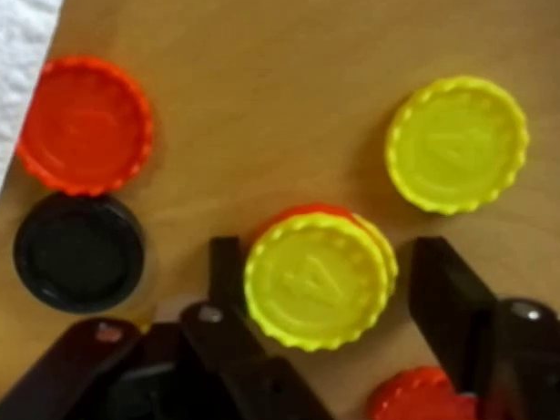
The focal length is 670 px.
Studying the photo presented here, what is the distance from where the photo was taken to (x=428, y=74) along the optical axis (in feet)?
0.503

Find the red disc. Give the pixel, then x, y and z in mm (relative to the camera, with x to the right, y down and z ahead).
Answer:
[414, 394], at (36, 50, 185)

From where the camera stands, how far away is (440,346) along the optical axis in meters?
0.156

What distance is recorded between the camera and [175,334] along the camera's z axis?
124 mm

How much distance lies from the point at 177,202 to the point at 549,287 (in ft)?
0.323

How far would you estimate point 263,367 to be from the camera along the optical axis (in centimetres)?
10.2

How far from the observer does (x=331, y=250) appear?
0.156m

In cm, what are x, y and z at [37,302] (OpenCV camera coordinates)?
(-6.2, 2.4, 16.7)

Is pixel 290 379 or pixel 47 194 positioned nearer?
pixel 290 379

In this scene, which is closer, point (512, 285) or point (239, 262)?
point (239, 262)

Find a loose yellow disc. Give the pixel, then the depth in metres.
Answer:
(457,145), 0.157 metres

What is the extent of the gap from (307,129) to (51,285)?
0.240ft

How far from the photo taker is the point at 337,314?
162 mm

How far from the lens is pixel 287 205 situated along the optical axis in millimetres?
163

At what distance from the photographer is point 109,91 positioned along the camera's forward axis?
143 mm

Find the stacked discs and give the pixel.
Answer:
[319,285]

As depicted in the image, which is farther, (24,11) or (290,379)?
(24,11)

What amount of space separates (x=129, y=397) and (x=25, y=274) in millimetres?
59

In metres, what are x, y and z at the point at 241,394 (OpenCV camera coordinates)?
(-0.006, 0.026, 0.095)

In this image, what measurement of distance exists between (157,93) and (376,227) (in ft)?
0.204
